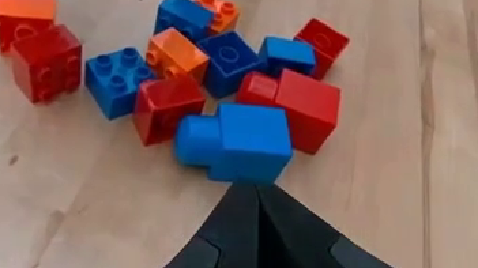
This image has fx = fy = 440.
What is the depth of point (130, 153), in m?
0.24
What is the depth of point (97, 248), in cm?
20.5
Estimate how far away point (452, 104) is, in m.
0.34
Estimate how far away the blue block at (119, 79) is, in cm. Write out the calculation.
Real span ≈ 3.5 cm
Edges: (93, 97), (144, 64)
Apparent span = √((144 - 93)² + (97 - 64)²) = 61 px
Depth = focal length × real span / apparent span = 440 × 3.5 / 61 = 25.2 cm
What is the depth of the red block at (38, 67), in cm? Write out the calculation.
Real span ≈ 3.8 cm
Edges: (13, 77), (80, 53)
Apparent span = √((80 - 13)² + (77 - 53)²) = 71 px
Depth = focal length × real span / apparent span = 440 × 3.8 / 71 = 23.5 cm
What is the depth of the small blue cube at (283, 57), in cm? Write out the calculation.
Real span ≈ 3.4 cm
Edges: (260, 57), (313, 57)
Apparent span = 313 - 260 = 53 px
Depth = focal length × real span / apparent span = 440 × 3.4 / 53 = 28.2 cm
